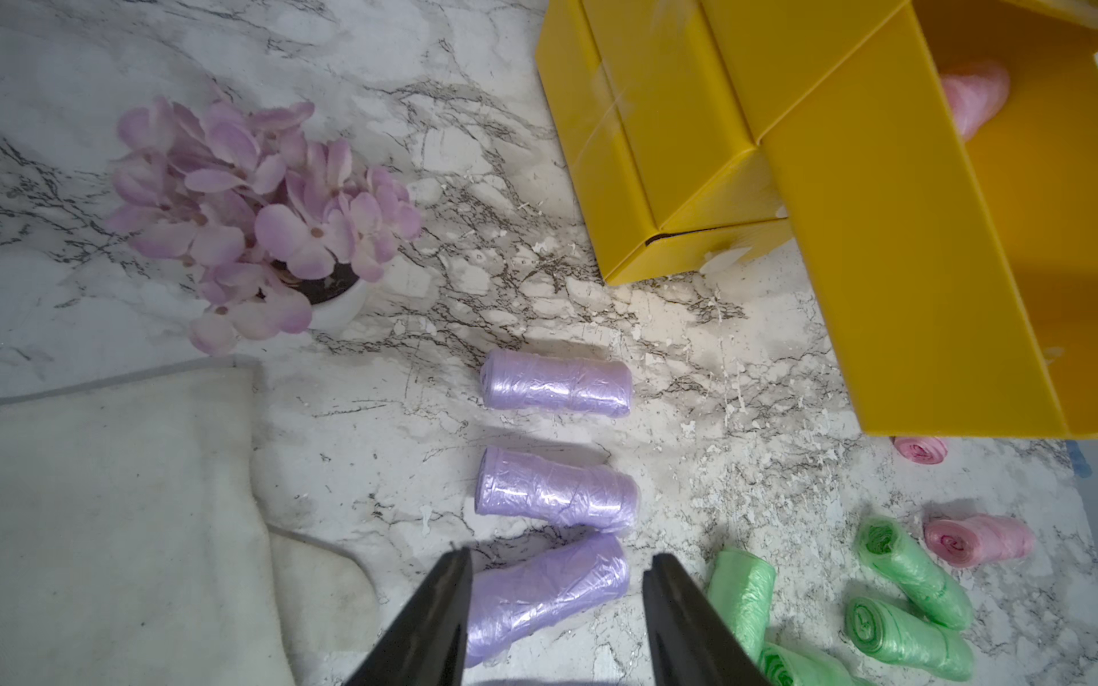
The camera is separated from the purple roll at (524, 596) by 21 centimetres.
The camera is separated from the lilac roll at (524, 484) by 22 centimetres.
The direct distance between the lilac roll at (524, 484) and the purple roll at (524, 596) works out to 5 centimetres.
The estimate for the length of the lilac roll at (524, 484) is 10 centimetres.
